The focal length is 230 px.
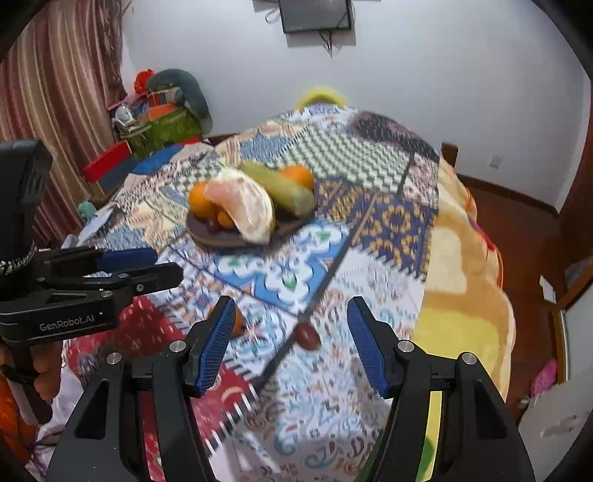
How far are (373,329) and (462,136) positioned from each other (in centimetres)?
159.1

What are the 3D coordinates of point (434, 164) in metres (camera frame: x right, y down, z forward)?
(0.335, -0.188, 0.428)

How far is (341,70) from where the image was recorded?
40.75 inches

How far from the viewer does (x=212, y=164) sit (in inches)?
17.38

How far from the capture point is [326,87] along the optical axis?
1148mm

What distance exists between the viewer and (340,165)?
40.3 cm

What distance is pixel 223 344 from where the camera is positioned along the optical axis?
95 millimetres

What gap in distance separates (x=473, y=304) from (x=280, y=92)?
1.527m

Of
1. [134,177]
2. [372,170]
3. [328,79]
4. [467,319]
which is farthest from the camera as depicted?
[328,79]

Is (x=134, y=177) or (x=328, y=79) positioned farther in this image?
(x=328, y=79)

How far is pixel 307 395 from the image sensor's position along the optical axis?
0.147 metres

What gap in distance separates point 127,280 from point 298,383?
0.461ft

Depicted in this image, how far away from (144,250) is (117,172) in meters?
1.109

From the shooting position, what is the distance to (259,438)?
121 millimetres

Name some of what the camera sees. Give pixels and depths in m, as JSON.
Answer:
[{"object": "date", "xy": [307, 336], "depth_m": 0.174}]

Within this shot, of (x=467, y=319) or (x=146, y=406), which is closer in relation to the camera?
(x=146, y=406)

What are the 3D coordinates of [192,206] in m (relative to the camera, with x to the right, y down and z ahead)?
(-0.137, -0.056, 0.300)

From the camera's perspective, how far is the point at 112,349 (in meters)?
0.169
